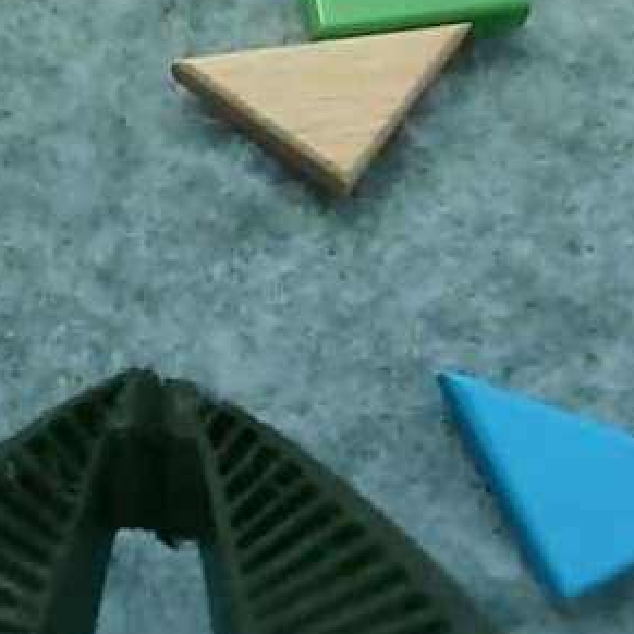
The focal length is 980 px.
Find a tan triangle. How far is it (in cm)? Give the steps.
Location: (323, 103)
Endpoints: (319, 42), (337, 192)
Apparent span = sqrt((337 - 319)^2 + (192 - 42)^2) = 151 px
Real span: about 2.4 cm
Depth = focal length * real span / apparent span = 980 * 2.4 / 151 = 15.6 cm
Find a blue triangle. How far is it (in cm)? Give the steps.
Location: (595, 497)
Endpoints: (549, 588), (607, 428)
Apparent span = sqrt((607 - 549)^2 + (588 - 428)^2) = 170 px
Real span: about 2.4 cm
Depth = focal length * real span / apparent span = 980 * 2.4 / 170 = 13.8 cm
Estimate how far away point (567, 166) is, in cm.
15.9
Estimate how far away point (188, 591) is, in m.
0.142
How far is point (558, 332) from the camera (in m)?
0.152
